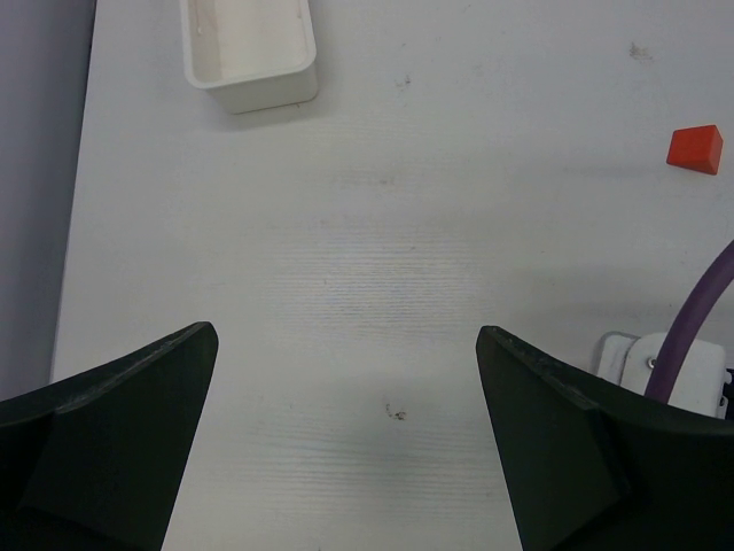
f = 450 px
The red block at pixel (x=696, y=146), when compared with the white tray at pixel (x=248, y=48) in the photo, sits on the right.
In this shot, the vertical image direction of the red block at pixel (x=696, y=146) with respect to the white tray at pixel (x=248, y=48) is down.
